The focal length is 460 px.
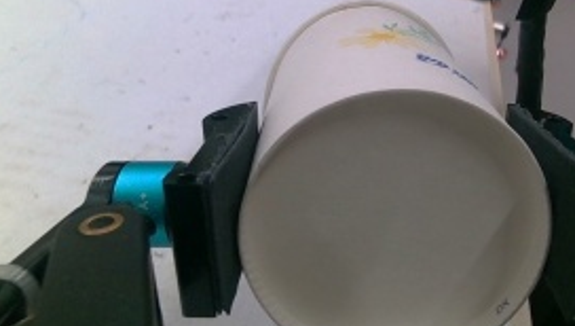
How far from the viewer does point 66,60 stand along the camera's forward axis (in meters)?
0.306

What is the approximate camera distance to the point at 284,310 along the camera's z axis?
0.085m

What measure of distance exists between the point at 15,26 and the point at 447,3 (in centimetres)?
36.7

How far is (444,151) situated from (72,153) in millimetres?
220

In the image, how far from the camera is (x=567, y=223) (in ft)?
0.252

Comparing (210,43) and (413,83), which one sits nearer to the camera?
(413,83)

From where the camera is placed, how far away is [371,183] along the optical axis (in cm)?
7.7

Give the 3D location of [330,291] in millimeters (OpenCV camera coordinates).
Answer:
(8, 23, 84)

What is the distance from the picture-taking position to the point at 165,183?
76 mm

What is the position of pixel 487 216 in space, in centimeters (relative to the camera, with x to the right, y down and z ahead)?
(3.5, 0.9, 7.7)

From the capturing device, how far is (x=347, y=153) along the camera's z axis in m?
0.075

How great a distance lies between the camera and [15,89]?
11.02 inches

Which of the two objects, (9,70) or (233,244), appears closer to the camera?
(233,244)

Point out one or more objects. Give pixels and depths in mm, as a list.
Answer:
- cup [390, 197]: 77 mm

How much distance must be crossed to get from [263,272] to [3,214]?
18.0 centimetres

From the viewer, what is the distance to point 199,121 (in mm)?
273

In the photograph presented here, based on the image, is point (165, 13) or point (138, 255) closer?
point (138, 255)

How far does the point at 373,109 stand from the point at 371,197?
0.051ft
